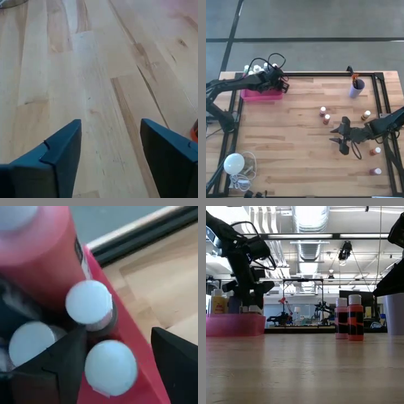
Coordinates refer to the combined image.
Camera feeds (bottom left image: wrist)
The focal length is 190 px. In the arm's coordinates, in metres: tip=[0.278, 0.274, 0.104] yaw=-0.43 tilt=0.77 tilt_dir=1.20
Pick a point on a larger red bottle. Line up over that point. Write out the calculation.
Larger red bottle: at (39, 250)
Where the gripper would land: (118, 345)
Error right in the image ≈ -0.034 m
Error up in the image ≈ 0.025 m
Image right, in the arm's axes = (cos(yaw), sin(yaw)) = (cos(-0.43), sin(-0.43)) = (0.909, -0.417)
Image up, in the arm's axes = (-sin(yaw), cos(yaw)) = (0.417, 0.909)
Move = error right × image right + error up × image up = -0.034 × (0.909, -0.417) + 0.025 × (0.417, 0.909) = (-0.020, 0.037) m
Goal = tip + move = (0.278, 0.274) + (-0.020, 0.037) = (0.258, 0.311) m
Distance to move = √((-0.020)² + 0.037²) = 0.042 m
Lined up before moving (within 0.02 m)? 0.042 ≥ 0.02, so no
